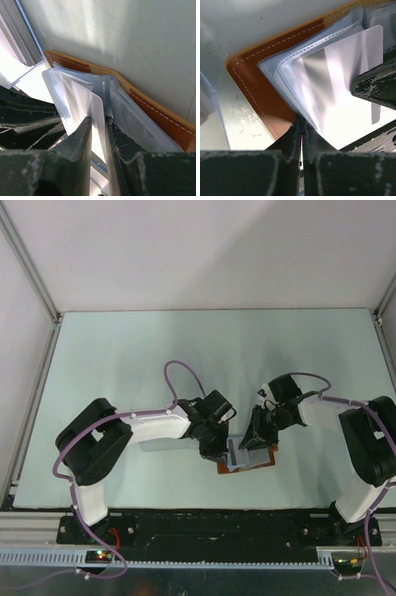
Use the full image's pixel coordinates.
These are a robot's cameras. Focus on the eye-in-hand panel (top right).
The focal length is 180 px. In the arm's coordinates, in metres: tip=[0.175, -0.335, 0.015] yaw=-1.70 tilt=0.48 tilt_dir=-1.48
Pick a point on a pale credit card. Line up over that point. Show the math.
Pale credit card: pixel (371, 49)
Going straight down, the gripper lands at: (299, 116)
Error right in the picture ≈ 0.042 m
Error up in the picture ≈ 0.062 m
Picture right, in the arm's axes = (cos(yaw), sin(yaw)) = (cos(-1.70), sin(-1.70)) = (-0.129, -0.992)
Picture up, in the arm's axes = (-sin(yaw), cos(yaw)) = (0.992, -0.129)
Move = error right × picture right + error up × picture up = 0.042 × (-0.129, -0.992) + 0.062 × (0.992, -0.129) = (0.056, -0.050) m
Target = tip + move = (0.175, -0.335) + (0.056, -0.050) = (0.231, -0.385) m
Length of the move = √(0.056² + (-0.050)²) = 0.075 m
Lined up before moving (within 0.02 m)? 0.075 ≥ 0.02, so no
